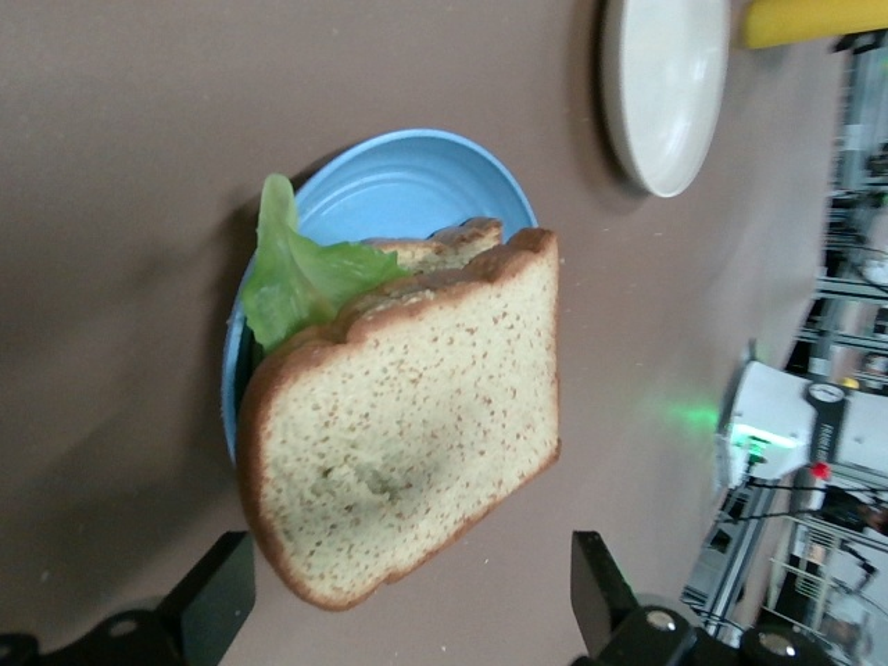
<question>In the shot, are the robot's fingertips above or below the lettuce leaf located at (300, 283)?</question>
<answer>The robot's fingertips appear below the lettuce leaf located at (300, 283) in the shot.</answer>
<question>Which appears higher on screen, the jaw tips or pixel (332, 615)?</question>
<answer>In the frame, the jaw tips appear higher than pixel (332, 615).</answer>
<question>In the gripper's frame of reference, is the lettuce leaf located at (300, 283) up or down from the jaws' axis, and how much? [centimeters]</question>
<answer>Move the gripper 7.9 centimeters up.</answer>
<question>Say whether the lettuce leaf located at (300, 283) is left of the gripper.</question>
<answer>Yes</answer>
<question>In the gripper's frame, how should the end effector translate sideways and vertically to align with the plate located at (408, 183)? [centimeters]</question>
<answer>Shift 0.8 centimeters left and 12.5 centimeters up.</answer>
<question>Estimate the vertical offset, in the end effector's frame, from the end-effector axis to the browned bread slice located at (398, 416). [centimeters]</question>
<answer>You'd move 3.3 centimeters up.</answer>
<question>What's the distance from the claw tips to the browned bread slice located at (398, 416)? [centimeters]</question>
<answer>About 4.2 centimeters straight-line.</answer>
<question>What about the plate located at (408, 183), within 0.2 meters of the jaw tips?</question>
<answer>Yes</answer>
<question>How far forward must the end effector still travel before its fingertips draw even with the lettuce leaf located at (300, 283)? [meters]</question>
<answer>0.010 meters in the pointing direction.</answer>
